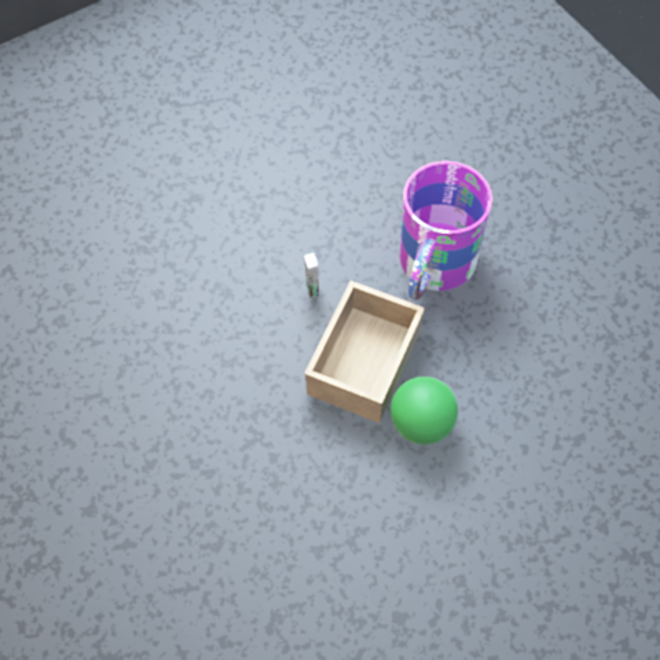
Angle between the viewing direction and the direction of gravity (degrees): 28
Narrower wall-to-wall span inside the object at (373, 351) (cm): 6.1
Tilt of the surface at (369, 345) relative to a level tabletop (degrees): 0
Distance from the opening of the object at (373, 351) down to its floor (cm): 3.8
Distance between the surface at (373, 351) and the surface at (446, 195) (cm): 16.0
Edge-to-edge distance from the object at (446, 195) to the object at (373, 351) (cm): 0.5
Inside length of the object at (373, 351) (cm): 9.0
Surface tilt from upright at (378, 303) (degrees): 1
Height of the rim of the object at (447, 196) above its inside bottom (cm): 9.0
